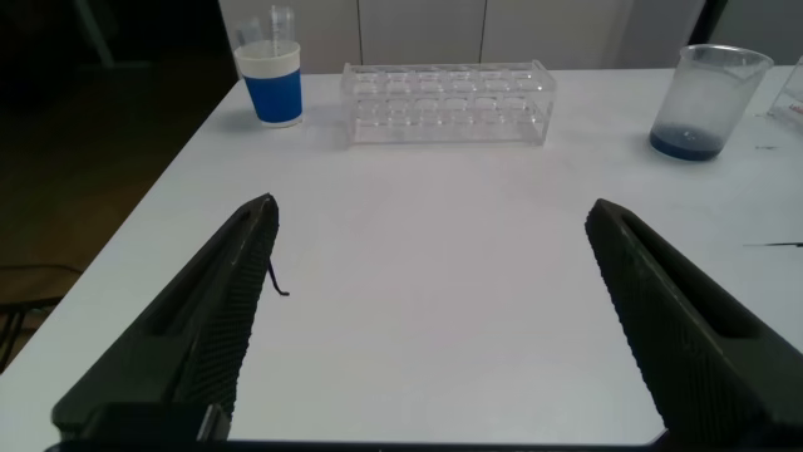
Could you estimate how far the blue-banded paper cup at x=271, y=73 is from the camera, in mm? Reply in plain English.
I'd estimate 477mm.

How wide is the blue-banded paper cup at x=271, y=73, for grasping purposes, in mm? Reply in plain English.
I'd estimate 65mm.

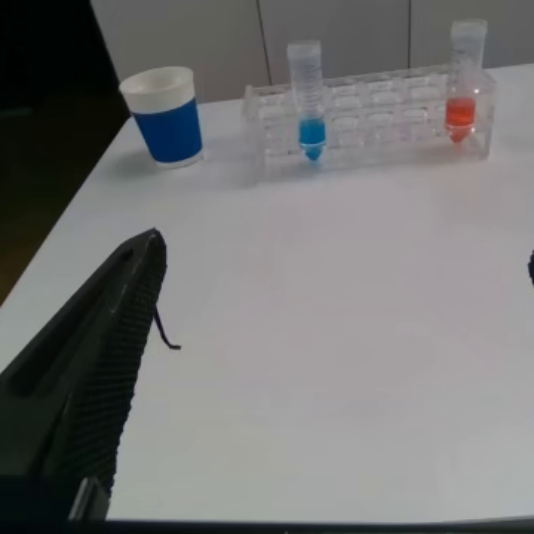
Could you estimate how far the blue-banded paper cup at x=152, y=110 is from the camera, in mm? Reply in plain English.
I'd estimate 488mm.

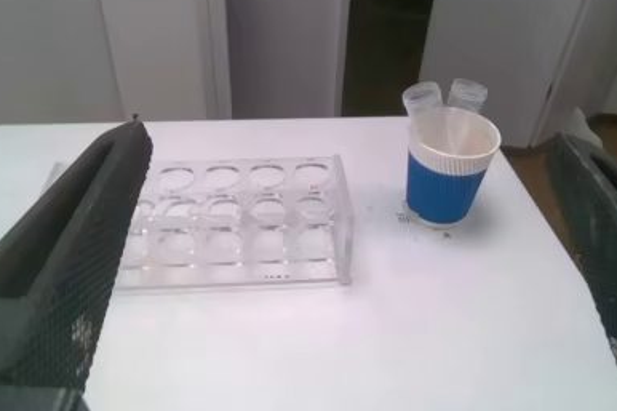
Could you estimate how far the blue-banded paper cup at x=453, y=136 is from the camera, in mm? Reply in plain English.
I'd estimate 459mm.

